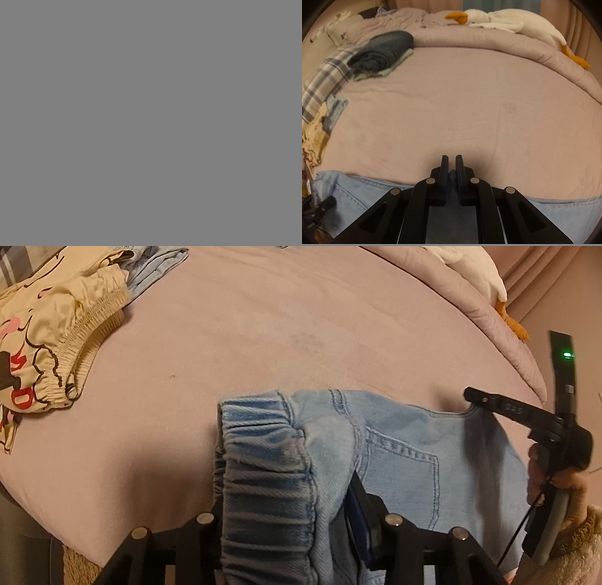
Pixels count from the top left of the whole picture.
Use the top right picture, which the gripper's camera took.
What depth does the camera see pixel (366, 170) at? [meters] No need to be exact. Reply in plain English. The estimated depth of pixel (366, 170) from the camera is 0.18 m.
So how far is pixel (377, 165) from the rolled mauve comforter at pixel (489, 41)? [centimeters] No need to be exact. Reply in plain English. Pixel (377, 165) and the rolled mauve comforter at pixel (489, 41) are 51 cm apart.
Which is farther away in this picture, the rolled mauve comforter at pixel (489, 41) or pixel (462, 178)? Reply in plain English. Between the rolled mauve comforter at pixel (489, 41) and pixel (462, 178), the one lying at greater depth is the rolled mauve comforter at pixel (489, 41).
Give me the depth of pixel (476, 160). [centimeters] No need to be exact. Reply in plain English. Pixel (476, 160) lies at roughly 18 cm from the camera.
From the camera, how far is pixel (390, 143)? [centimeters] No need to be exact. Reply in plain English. Pixel (390, 143) is at a depth of 20 cm.
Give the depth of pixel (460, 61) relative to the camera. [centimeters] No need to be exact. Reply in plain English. The distance between the lens and pixel (460, 61) is 32 cm.
